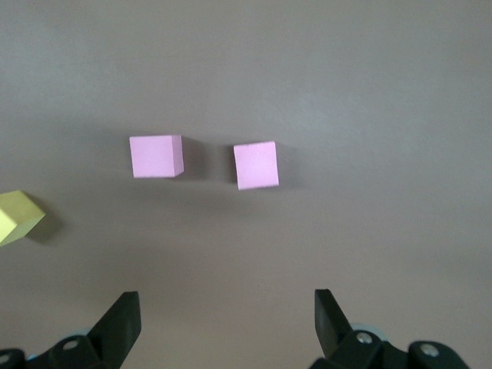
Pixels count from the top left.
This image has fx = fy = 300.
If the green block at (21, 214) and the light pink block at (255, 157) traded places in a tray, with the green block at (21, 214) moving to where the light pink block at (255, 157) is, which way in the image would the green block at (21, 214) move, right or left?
right
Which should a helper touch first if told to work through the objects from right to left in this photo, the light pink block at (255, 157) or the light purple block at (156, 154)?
the light pink block
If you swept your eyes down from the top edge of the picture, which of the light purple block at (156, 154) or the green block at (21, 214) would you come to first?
the light purple block
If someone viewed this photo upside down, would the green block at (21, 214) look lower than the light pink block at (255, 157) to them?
no
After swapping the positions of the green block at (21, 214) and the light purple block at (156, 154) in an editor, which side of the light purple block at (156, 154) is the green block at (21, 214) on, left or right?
right
